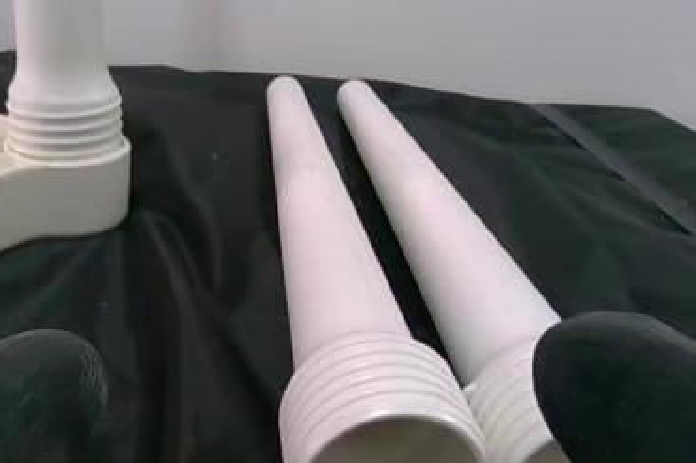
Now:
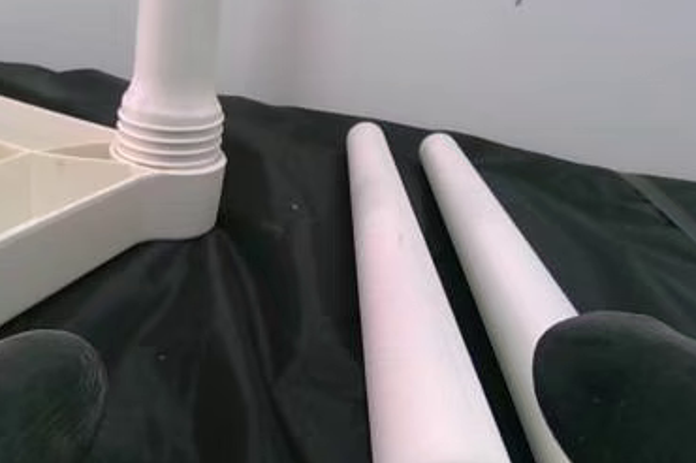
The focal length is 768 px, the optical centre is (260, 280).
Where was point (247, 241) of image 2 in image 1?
[173, 191]
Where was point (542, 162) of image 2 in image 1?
[454, 99]
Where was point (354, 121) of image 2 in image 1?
[272, 78]
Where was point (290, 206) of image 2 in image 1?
[213, 157]
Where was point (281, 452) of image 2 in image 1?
[213, 360]
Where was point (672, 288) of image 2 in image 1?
[573, 196]
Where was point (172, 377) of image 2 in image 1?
[108, 310]
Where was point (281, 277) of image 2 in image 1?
[207, 218]
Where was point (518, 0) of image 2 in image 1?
out of view
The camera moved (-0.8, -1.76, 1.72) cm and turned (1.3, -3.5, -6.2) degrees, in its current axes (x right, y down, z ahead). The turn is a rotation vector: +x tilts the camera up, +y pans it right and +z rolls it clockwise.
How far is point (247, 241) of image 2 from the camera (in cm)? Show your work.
Same point in image 1: (173, 191)
Lens distortion: small
With the camera's turn undone = (173, 191) rotated by (-1.3, 3.5, 6.2) degrees = (229, 203)
Parallax in y = 203 - 241 = -38 px
Pixels from centre = 203 - 280 = -77 px
Depth = (focal length * move down - pixels from centre * move ahead) / parallax = (768 * (-1.76) - (-77) * 1.72) / (-38) = (-1351.68 - (-132.44)) / (-38) = -1219.24 / (-38) = 32.1 cm
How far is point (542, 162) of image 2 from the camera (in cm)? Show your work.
Same point in image 1: (454, 99)
Lens distortion: small
With the camera's turn undone = (454, 99) rotated by (-1.3, 3.5, 6.2) degrees = (521, 139)
Parallax in y = 139 - 162 = -23 px
Pixels from centre = 139 - 280 = -141 px
Depth = (focal length * move down - pixels from centre * move ahead) / parallax = (768 * (-1.76) - (-141) * 1.72) / (-23) = (-1351.68 - (-242.52)) / (-23) = -1109.16 / (-23) = 48.2 cm
